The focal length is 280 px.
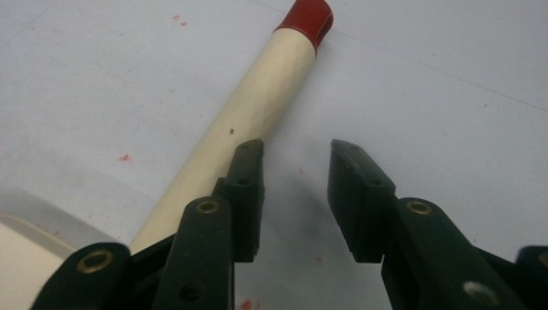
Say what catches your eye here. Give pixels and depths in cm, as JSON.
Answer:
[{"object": "red-capped handle", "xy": [259, 107], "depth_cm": 11.8}]

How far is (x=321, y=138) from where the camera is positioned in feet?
0.434

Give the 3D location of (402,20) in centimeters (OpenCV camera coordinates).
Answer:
(7.9, -8.2, 17.0)

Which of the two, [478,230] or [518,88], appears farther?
[518,88]

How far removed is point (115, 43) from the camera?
0.143 metres

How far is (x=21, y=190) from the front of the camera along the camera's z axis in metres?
0.110

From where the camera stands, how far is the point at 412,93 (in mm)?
149

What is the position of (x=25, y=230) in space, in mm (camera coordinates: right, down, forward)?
(-78, 24, 88)

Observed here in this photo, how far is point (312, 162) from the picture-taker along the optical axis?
12.7 cm

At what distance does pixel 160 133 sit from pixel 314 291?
9.2 centimetres

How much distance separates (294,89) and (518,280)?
99 mm

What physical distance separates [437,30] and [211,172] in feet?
0.540

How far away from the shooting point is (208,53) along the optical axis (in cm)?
14.6

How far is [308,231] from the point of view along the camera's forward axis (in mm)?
114

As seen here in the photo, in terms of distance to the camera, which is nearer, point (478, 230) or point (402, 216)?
point (402, 216)

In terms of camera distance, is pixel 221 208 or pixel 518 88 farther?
pixel 518 88

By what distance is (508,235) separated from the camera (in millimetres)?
123

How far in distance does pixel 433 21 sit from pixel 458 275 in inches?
6.81
